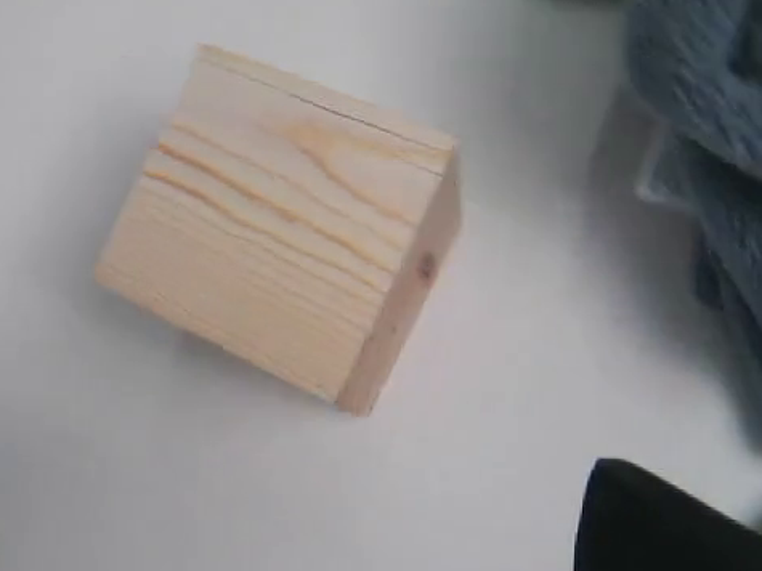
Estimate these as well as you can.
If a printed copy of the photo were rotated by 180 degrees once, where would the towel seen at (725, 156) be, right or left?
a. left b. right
a
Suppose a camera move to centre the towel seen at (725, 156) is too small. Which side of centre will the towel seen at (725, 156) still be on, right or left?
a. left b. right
b
